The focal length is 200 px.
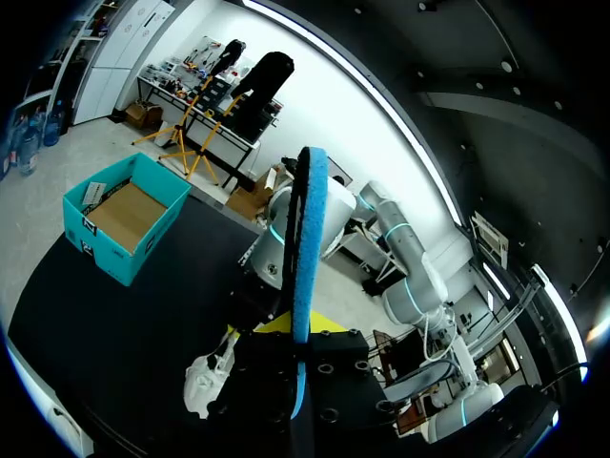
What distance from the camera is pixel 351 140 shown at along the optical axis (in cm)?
288.6

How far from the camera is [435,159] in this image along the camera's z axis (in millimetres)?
2669

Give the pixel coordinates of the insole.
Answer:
(307, 229)

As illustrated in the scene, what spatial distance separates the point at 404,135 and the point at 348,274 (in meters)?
2.699

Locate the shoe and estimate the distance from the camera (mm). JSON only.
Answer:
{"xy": [207, 378], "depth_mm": 301}

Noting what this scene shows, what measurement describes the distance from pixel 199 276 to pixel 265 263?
0.433 meters

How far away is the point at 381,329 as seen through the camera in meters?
3.001

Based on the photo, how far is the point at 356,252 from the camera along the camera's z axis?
428.7cm

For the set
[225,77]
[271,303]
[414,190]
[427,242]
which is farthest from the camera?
[427,242]

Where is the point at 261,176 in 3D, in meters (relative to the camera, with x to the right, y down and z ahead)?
(-0.690, -0.960, 3.193)

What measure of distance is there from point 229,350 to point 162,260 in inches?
15.13

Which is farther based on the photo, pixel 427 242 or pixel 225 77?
pixel 427 242

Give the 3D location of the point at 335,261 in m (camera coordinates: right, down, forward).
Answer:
(0.603, 0.514, 3.669)

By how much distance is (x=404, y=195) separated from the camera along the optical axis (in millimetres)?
3485

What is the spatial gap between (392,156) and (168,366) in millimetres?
3694

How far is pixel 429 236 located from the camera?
409.8 centimetres

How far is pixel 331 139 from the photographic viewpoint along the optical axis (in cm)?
287.0

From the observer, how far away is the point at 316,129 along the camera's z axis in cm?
275.9

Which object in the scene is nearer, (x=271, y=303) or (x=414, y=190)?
(x=271, y=303)
